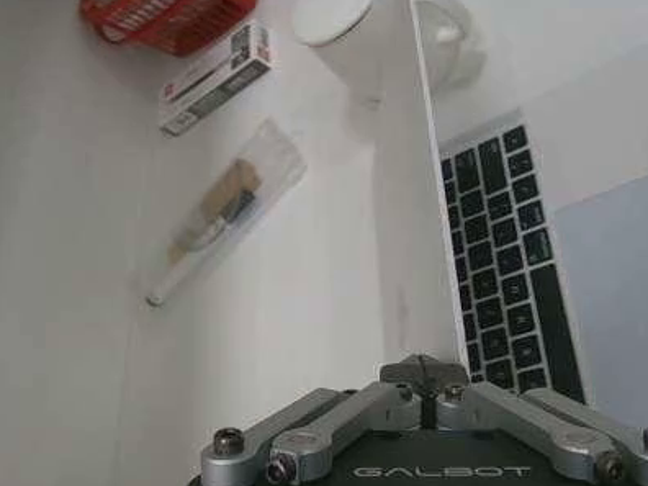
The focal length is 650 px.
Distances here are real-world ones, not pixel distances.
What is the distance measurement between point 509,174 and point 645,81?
0.318 ft

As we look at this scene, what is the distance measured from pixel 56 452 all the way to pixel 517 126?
1.469 feet

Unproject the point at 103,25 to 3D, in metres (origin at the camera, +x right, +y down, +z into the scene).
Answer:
(-0.229, -0.229, 0.693)

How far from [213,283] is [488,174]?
11.05 inches

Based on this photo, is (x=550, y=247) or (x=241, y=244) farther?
(x=241, y=244)

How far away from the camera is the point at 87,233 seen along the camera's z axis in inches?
25.37

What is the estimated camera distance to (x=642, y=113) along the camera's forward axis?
13.92 inches

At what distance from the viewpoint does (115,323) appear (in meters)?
0.636

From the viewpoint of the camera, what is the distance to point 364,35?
1.414ft

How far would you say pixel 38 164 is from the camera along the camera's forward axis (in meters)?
0.629

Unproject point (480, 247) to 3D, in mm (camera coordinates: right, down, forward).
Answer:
(98, 3, 396)

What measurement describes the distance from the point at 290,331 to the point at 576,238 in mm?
238

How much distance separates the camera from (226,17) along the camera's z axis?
2.306 feet

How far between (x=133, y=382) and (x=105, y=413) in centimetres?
3.4

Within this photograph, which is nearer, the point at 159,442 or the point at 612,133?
the point at 612,133

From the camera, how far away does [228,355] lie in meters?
0.543

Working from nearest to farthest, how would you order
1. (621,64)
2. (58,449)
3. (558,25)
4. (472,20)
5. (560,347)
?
1. (560,347)
2. (621,64)
3. (558,25)
4. (472,20)
5. (58,449)

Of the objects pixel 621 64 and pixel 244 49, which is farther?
pixel 244 49

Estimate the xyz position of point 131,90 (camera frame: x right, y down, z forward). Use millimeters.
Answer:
(-216, -173, 748)

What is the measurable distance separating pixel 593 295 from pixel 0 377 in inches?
17.94

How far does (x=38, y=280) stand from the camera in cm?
59.1

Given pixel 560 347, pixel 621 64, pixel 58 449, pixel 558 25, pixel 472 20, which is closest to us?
pixel 560 347

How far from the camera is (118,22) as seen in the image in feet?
2.239
